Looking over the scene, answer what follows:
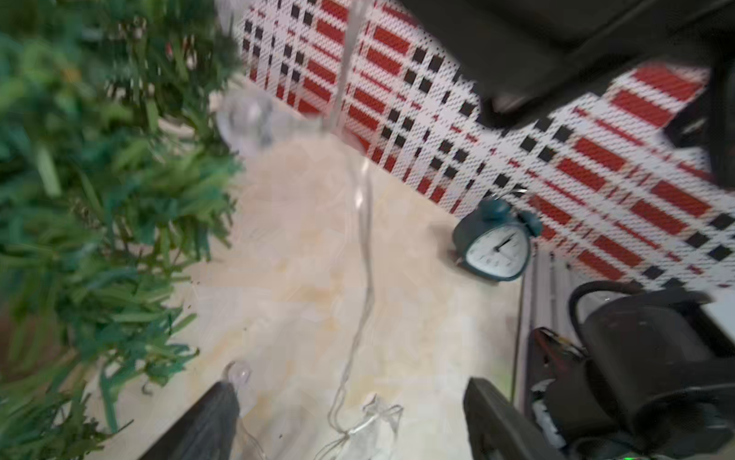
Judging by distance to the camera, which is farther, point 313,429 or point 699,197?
point 699,197

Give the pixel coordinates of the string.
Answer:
(364,245)

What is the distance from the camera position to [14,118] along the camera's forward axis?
58mm

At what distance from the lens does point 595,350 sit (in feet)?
0.801

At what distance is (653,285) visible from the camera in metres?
0.514

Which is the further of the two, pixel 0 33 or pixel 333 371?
pixel 333 371

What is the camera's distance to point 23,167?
0.063 meters

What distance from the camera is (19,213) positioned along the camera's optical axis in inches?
2.55

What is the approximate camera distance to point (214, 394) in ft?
0.267

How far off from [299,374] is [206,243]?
0.625 feet

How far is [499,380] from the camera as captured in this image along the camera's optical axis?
0.321 m

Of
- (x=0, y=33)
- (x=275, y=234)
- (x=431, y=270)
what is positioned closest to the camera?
(x=0, y=33)

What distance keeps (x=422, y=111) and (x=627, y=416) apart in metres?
0.462

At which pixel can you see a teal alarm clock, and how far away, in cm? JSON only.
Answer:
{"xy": [495, 245], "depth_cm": 40.5}

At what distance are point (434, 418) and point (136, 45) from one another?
0.294m

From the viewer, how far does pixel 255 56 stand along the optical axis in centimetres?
64.9

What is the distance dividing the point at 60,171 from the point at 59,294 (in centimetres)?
3.1

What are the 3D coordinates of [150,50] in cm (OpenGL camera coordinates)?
(-5.4, 4.2, -7.3)

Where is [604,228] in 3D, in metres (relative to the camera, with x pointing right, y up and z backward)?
(0.371, 0.003, -0.509)
